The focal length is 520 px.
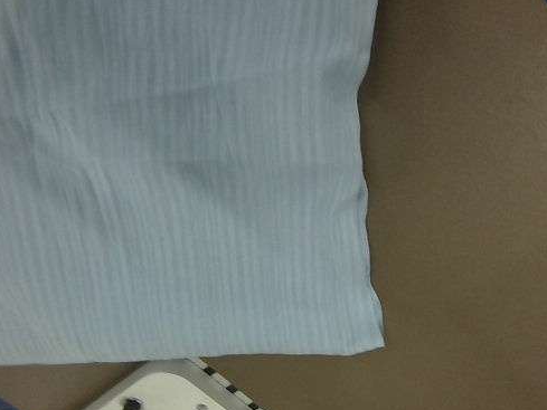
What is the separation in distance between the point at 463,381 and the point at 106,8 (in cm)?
27.3

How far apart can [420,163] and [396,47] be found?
5.6cm

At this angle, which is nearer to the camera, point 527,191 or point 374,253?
point 527,191

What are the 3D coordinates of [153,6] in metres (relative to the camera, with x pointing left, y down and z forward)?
(0.049, -0.082, 0.219)

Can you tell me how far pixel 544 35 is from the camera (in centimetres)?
21.7

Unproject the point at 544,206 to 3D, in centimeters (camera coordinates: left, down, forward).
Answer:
(-13.3, 0.0, 24.8)

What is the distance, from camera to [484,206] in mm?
253

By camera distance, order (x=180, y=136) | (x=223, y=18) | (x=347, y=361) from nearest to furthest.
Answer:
(x=223, y=18)
(x=180, y=136)
(x=347, y=361)

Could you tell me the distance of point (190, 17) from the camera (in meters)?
0.22

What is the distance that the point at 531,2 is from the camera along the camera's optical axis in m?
0.21

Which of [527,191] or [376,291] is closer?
[527,191]

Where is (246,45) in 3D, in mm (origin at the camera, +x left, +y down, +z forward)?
(11, -67, 219)

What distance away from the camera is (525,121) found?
23.3cm

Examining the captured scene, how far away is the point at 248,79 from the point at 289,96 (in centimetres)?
1.8

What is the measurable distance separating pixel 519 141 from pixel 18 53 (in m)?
0.23

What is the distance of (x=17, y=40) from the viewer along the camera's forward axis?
0.746 ft

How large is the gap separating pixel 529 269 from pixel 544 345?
0.173 feet

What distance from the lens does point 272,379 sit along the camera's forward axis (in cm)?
32.3

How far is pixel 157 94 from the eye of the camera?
232 mm

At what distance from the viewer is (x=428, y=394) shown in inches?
12.15

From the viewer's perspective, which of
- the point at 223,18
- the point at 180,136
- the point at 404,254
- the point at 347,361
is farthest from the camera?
the point at 347,361

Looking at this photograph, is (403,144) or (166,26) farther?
(403,144)

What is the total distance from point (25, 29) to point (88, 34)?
27 mm
